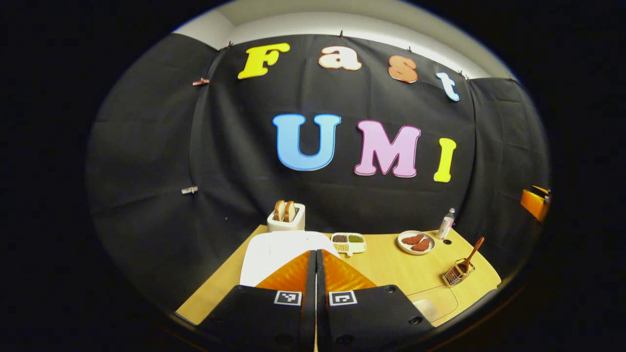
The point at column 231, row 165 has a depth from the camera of 73.9 cm.
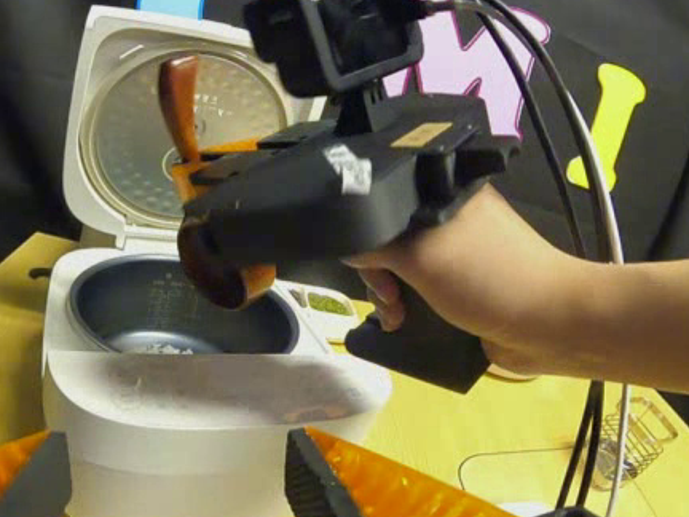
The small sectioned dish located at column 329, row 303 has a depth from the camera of 81.2 cm.
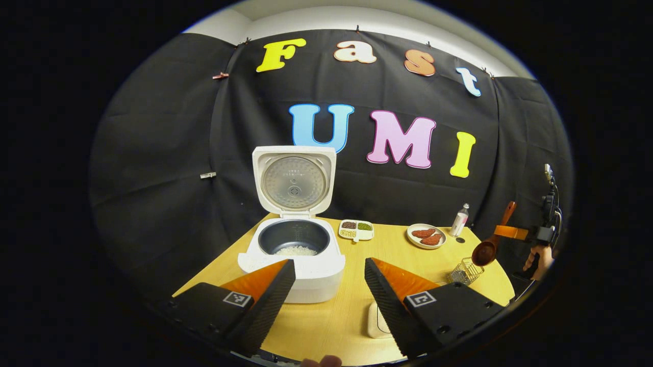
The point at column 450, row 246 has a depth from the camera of 54.5 cm.
